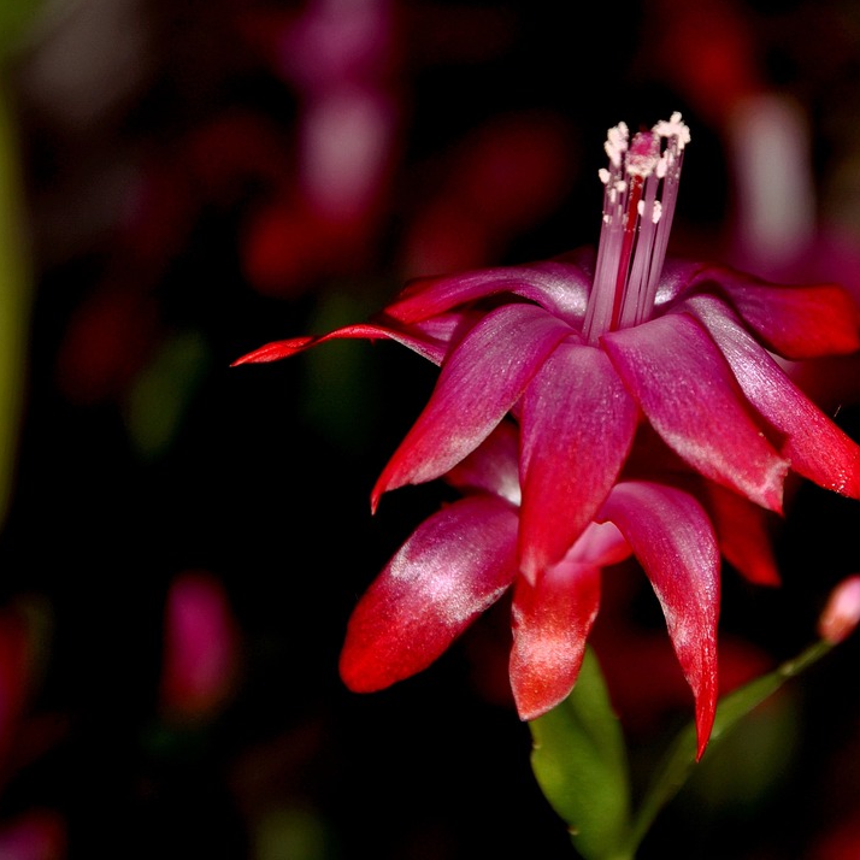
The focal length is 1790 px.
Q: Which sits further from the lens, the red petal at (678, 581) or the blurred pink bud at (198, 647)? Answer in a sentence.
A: The blurred pink bud sits farther back.
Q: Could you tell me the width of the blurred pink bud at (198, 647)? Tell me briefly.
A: The blurred pink bud at (198, 647): about 0.008 meters.
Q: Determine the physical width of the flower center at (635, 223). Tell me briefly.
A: 0.005 meters, roughly.
